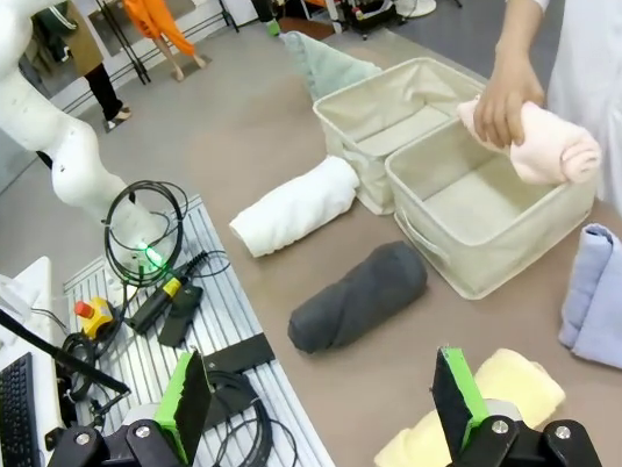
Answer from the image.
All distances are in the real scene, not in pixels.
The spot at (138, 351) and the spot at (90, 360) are 4.9 in apart.
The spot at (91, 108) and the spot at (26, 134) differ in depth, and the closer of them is the spot at (26, 134).
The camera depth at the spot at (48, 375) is 33.3 in.
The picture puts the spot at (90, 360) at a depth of 33.9 in.
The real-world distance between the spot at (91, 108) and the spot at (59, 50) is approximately 41.5 in.
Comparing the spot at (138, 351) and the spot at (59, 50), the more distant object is the spot at (59, 50).
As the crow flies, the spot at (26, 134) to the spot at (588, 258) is 37.4 in.
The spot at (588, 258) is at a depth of 15.6 in.
